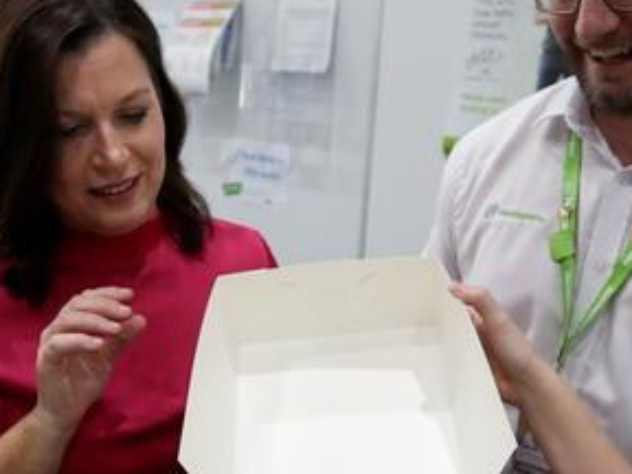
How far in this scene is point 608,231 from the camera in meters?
0.98

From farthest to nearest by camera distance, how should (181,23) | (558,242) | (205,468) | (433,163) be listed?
(181,23), (433,163), (558,242), (205,468)

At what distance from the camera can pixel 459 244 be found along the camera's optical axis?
3.93 ft

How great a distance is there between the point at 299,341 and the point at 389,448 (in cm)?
20

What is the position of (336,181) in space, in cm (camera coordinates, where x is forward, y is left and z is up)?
(224, -7, 17)

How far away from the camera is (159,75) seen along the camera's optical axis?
3.87 ft

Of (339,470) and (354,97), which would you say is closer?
(339,470)

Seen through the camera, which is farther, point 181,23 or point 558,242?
point 181,23

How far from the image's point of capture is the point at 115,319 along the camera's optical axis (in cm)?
87

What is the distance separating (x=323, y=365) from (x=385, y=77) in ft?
4.18

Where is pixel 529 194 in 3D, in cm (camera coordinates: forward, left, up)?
(109, -35, 7)

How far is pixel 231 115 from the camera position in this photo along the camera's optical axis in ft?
8.23

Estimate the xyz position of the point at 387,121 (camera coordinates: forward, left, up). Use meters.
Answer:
(2.08, -0.22, 0.34)

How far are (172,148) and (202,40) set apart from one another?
129 cm

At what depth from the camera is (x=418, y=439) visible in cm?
92

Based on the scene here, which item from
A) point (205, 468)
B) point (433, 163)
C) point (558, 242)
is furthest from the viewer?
point (433, 163)

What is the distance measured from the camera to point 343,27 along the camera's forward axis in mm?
2155

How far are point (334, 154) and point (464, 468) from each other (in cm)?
149

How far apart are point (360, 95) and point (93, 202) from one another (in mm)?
1215

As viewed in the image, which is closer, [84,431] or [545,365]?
[545,365]

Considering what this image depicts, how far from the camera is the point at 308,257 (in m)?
2.38

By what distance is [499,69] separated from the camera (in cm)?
179

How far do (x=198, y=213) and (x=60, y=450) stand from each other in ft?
1.46
